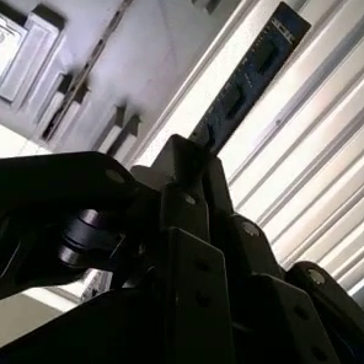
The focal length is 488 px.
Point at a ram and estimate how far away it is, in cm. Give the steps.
Location: (251, 79)
Opposite edges: (204, 146), (296, 14)
Apparent size = √((296 − 204)² + (146 − 14)²) = 161 px
True size ≈ 4.6 cm
Distance from the camera = focal length × true size ÷ apparent size = 488 × 4.6 ÷ 161 = 13.9 cm
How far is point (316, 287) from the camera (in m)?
0.112
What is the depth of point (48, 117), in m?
0.275
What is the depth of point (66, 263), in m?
0.105
